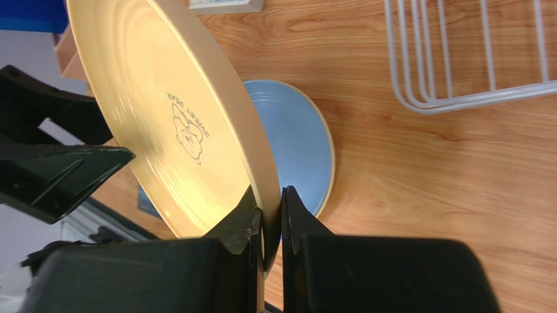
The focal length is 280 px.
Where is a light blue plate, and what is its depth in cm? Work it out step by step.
Position in the image: (294, 125)
Edge pixels: (277, 81), (322, 207)
Size in the image = sqrt((322 - 277)^2 + (207 - 81)^2) = 134 px
Physical size ≈ 15.2 cm
Distance from the camera = focal length * physical size / size in the image = 280 * 15.2 / 134 = 31.8 cm
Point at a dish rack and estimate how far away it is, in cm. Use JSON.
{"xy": [418, 36], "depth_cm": 26.8}
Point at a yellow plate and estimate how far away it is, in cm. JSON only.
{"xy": [176, 105], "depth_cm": 17.0}
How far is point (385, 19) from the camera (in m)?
0.287
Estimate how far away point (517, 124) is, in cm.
23.0
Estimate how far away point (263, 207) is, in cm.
10.2
